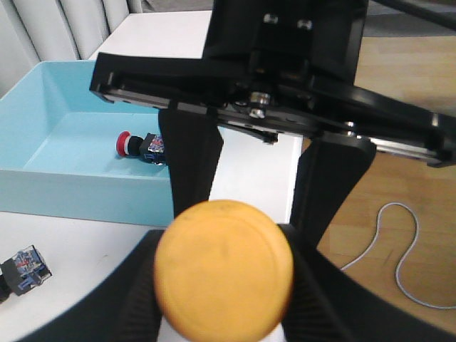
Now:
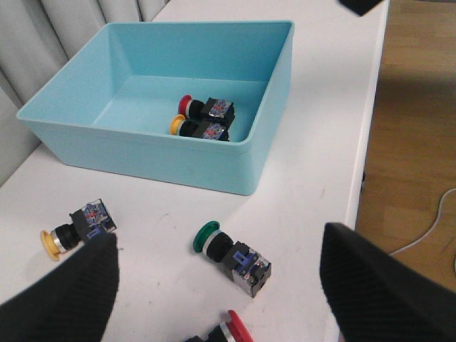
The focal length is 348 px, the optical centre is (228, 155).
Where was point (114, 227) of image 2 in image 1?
[49, 274]
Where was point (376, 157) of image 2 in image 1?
hidden
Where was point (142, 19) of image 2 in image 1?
[79, 56]
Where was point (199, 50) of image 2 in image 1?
hidden
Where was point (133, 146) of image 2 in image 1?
[67, 187]
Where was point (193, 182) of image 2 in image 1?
[133, 219]
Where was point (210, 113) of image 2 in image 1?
[149, 148]
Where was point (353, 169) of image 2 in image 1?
[288, 195]
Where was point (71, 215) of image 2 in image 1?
[1, 265]
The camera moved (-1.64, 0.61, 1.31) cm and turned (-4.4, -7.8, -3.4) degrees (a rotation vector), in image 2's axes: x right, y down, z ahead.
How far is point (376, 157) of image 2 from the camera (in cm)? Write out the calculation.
Same point in image 1: hidden, so can't triangulate
Depth by eye ≈ 131.3 cm
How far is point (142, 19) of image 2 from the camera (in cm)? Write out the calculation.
Same point in image 1: (79, 56)
Lens distortion: small
Without the rotation = (79, 56) rotated by (4.4, 7.8, 3.4) degrees = (136, 25)
Shift in x = 136 − 142 = -6 px, too small to triangulate
Depth by eye ≈ 78.6 cm
